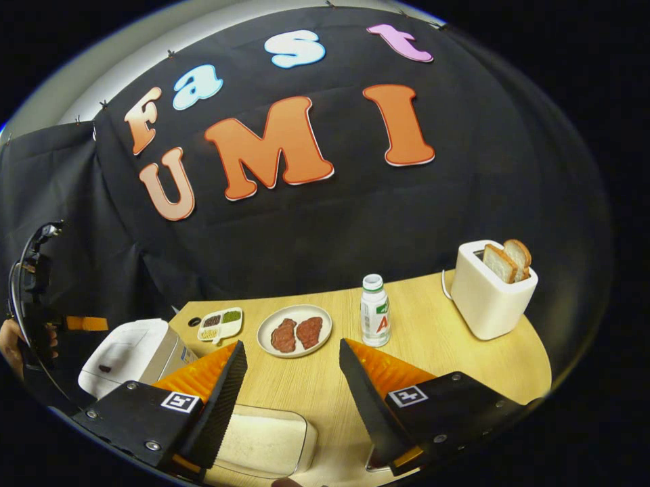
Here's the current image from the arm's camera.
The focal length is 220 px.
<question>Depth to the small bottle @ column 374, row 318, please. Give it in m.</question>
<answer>I'd estimate 0.381m.</answer>
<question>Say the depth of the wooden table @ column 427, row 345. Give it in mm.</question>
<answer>Looks like 384mm.</answer>
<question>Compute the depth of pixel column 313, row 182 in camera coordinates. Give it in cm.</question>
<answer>62.9cm or so.</answer>
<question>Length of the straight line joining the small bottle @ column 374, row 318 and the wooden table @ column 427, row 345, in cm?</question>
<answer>Around 15.8cm, point to point.</answer>
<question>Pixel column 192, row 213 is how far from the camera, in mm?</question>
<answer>Roughly 714mm from the viewpoint.</answer>
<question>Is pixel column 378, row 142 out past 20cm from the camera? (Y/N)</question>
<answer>Y</answer>
